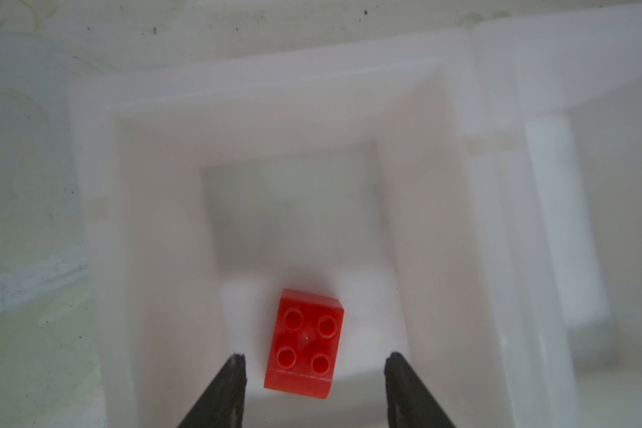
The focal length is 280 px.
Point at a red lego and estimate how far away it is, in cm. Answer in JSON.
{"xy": [300, 368], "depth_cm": 13.4}
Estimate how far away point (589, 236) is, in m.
0.17
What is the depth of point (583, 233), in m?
0.17
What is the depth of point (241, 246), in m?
0.15
